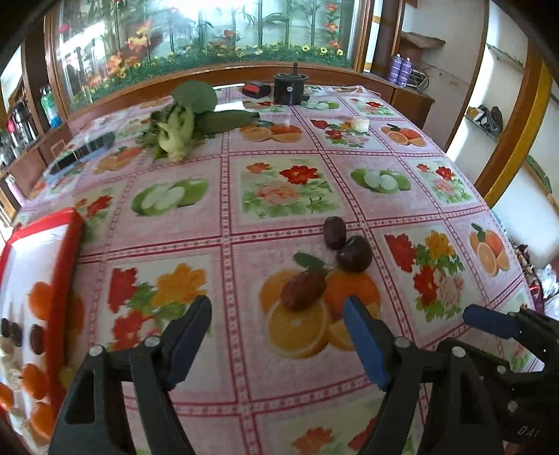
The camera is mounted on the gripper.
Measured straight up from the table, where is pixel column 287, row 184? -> 0 mm
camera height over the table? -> 139 mm
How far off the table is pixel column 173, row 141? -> 29 mm
